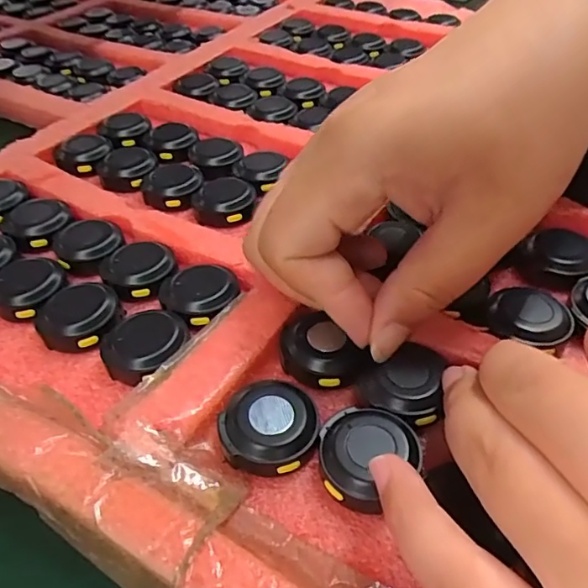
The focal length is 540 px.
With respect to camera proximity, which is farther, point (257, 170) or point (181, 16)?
point (181, 16)

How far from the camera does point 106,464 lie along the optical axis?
0.15m

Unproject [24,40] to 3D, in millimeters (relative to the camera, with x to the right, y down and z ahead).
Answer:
(-227, -213, 454)

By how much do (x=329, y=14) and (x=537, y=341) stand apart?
0.36 meters

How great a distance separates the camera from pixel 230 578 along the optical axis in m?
0.13

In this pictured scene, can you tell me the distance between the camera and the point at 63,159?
0.29m

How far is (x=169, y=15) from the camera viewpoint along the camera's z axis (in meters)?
0.50

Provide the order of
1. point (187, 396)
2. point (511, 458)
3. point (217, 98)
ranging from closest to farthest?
point (511, 458) → point (187, 396) → point (217, 98)

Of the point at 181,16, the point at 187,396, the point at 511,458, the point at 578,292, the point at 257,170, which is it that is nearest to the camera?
the point at 511,458

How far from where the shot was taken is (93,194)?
0.856 feet

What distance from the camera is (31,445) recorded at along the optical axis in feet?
0.52

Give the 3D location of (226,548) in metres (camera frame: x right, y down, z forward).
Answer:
(-0.017, 0.065, 0.137)

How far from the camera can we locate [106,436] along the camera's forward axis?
0.17 metres

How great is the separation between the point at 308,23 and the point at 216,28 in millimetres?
81

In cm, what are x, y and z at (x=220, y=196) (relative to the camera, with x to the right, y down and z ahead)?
(-3.5, -4.6, 25.7)

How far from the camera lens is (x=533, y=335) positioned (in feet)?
0.61

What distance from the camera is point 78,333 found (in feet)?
0.65

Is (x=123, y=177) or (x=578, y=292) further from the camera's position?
(x=123, y=177)

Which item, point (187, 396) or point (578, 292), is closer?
point (187, 396)

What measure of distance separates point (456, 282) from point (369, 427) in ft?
0.17

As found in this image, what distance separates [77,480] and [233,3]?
0.49 m

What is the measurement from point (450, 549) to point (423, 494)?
0.052 ft

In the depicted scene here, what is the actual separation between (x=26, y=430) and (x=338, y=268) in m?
0.11
